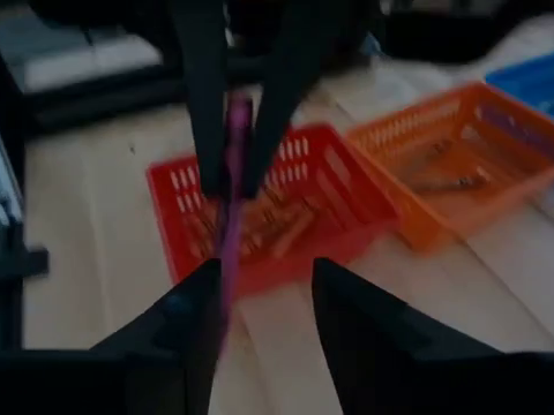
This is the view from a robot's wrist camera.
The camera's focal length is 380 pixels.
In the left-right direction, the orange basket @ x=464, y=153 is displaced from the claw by 21 cm to the right.
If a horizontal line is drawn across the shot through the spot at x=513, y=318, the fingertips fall above it.
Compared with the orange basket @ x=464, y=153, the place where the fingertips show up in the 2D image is lower.
